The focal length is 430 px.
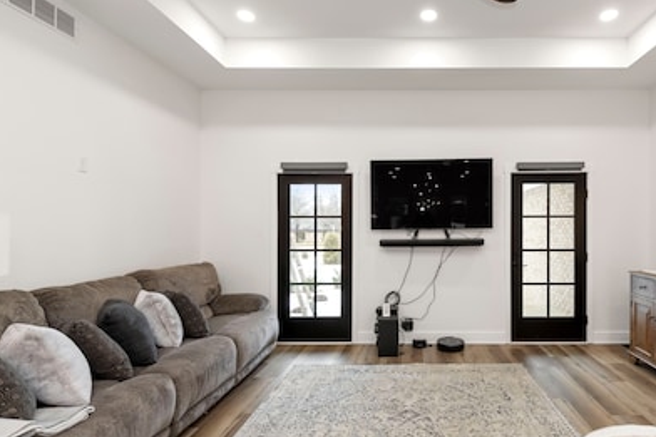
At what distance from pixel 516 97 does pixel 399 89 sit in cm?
135

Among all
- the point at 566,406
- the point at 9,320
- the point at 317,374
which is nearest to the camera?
the point at 9,320

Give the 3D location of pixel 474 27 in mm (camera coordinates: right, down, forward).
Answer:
(1403, -1793, 3976)

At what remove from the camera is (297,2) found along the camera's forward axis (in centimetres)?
379

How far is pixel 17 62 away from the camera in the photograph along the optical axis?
3068mm

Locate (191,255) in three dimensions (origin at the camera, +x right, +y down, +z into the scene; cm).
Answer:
(-147, 42, 512)

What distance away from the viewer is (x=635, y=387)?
3.19m

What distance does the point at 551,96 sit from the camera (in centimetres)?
467

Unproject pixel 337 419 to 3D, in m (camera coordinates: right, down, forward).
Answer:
(0.08, 1.38, 2.95)

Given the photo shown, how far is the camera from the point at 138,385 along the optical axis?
250 centimetres

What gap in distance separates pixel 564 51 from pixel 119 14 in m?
3.94

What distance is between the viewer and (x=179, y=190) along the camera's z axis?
4.86 metres

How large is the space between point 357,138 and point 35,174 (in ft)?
9.70

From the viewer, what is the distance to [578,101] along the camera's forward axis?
15.1ft

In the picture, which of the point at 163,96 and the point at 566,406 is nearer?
the point at 566,406

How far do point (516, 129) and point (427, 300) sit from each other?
2.20 metres

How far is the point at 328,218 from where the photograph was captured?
505cm

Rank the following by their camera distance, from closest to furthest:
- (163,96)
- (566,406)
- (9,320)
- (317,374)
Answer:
(9,320), (566,406), (317,374), (163,96)

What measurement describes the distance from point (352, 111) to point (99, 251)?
2.86 m

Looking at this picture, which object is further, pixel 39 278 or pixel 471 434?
pixel 39 278

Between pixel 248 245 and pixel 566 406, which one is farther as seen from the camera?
pixel 248 245

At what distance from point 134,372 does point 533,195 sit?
4.14 meters

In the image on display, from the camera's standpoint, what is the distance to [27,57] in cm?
314
